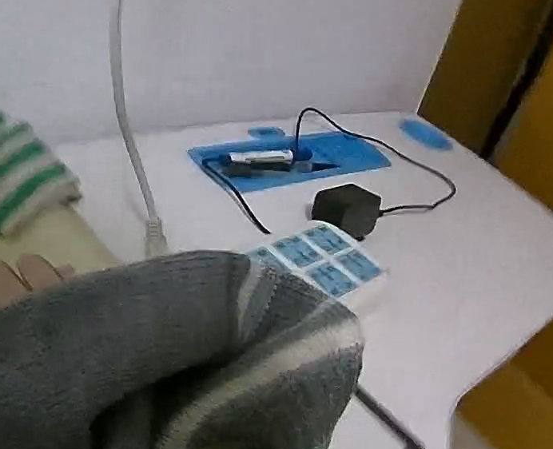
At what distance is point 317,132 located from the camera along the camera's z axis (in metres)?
0.822

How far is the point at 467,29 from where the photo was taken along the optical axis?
1154mm

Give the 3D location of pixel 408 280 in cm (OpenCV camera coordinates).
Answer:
(13.2, 5.2, 57.7)

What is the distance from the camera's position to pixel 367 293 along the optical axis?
48.2 cm

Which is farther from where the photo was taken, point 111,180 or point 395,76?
point 395,76

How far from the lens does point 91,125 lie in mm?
609

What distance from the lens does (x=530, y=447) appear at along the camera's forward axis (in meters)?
1.208

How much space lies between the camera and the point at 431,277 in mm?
598

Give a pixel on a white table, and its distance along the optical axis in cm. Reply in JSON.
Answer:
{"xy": [455, 256], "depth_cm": 66.1}

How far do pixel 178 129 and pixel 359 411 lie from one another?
41.7cm

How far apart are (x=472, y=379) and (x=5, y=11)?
20.71 inches

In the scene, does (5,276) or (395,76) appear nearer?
(5,276)

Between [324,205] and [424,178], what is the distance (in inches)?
11.67

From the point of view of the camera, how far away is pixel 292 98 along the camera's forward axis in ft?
2.730

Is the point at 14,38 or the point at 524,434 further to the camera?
the point at 524,434

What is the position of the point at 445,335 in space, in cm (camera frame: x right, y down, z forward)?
(15.7, 9.6, 52.0)

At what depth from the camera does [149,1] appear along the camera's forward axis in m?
0.586

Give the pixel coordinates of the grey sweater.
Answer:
[15, 383]

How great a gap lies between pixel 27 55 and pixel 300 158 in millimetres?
345
